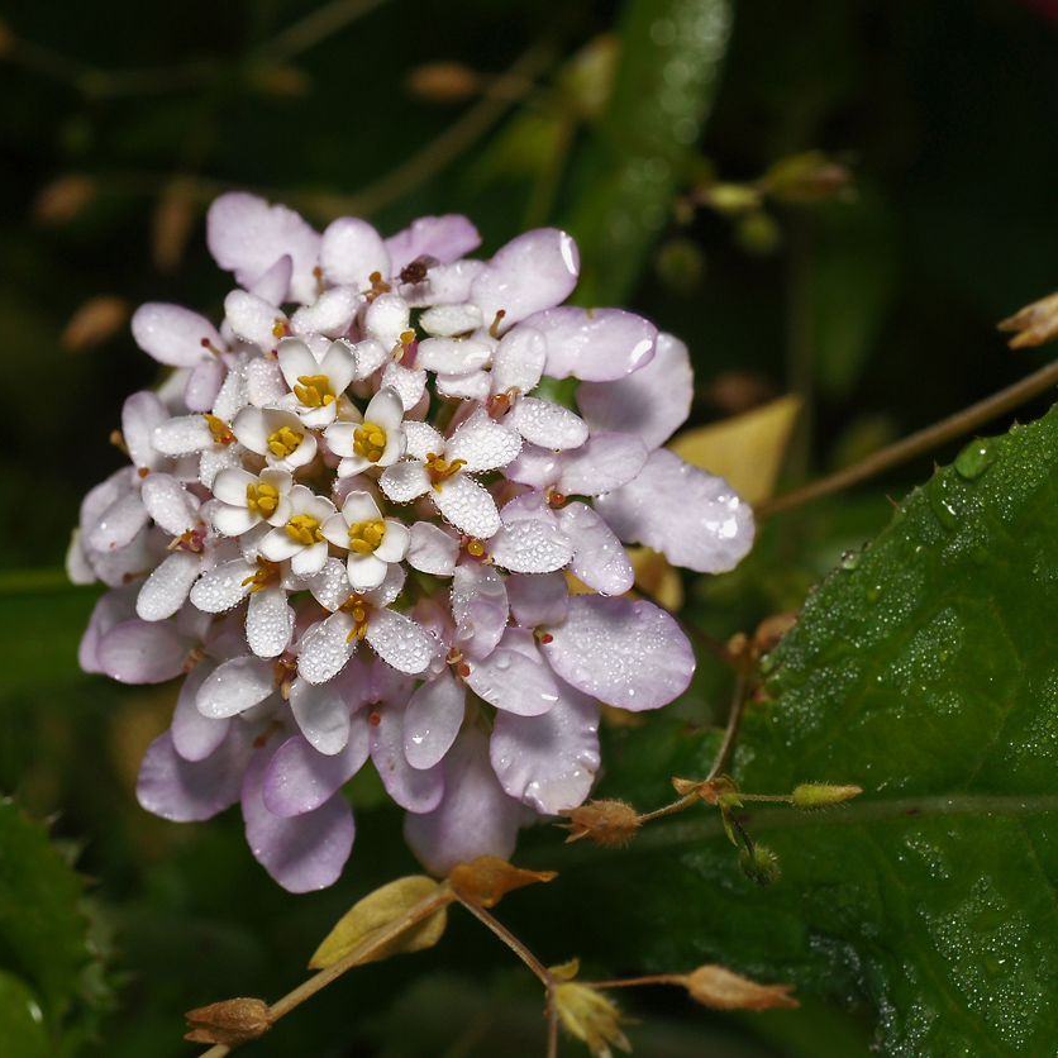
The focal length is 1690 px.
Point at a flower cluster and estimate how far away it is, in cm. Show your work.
Position in the image: (392, 533)
Endpoints: (276, 877), (524, 234)
Size in pixels = √((524 − 276)² + (877 − 234)²) = 689 px
True size ≈ 4.1 cm
Distance = focal length × true size / size in pixels = 1690 × 4.1 / 689 = 10.1 cm
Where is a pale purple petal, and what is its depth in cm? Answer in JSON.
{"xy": [622, 652], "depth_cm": 10.1}
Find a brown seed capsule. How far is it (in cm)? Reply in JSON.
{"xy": [735, 991], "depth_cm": 9.6}
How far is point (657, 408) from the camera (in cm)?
10.7
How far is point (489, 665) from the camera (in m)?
0.099
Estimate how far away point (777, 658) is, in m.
0.109
